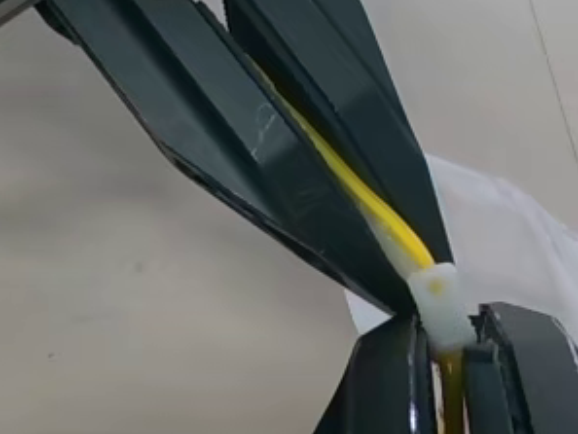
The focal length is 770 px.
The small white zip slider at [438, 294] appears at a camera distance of 8.5 cm.
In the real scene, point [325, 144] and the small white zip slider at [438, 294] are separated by 3.0 cm, point to point.
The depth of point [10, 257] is 18.8 cm.
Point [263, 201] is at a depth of 10.1 cm.
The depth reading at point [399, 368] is 7.7 cm.
